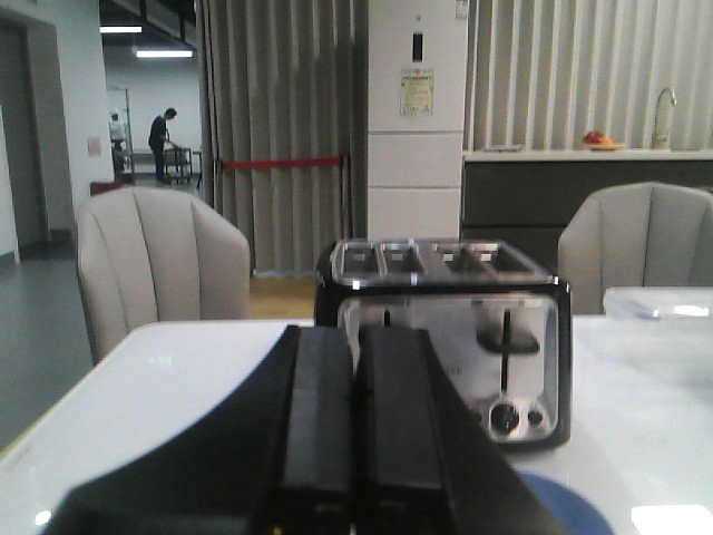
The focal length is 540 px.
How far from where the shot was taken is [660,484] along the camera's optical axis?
1.654 feet

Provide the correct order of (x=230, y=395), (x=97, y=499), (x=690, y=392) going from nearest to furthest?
(x=97, y=499) < (x=230, y=395) < (x=690, y=392)

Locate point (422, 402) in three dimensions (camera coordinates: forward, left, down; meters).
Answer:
(0.089, -0.011, 0.026)

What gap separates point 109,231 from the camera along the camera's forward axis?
142.6 cm

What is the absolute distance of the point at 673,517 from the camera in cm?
45.9

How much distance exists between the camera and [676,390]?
689mm

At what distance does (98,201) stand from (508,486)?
5.073 feet

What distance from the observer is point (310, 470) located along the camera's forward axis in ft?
0.24

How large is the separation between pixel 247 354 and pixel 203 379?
3.66 inches

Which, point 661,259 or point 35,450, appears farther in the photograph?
point 661,259

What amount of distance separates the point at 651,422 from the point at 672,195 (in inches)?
51.07

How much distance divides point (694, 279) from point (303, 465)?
1831 millimetres

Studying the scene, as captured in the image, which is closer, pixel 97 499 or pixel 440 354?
pixel 97 499

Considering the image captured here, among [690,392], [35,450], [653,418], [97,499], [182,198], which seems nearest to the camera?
[97,499]

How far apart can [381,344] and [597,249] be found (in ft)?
5.87

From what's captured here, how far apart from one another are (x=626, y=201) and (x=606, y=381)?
1.20 m

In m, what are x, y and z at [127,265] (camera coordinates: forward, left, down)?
(1.459, 0.611, 0.061)

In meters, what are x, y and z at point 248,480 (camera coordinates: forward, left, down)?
(0.066, 0.013, 0.029)

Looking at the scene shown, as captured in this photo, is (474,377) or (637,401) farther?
(637,401)

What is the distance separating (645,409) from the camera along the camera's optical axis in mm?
643

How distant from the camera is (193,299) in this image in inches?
64.16

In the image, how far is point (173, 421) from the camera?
2.009ft

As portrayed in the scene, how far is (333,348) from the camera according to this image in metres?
0.11
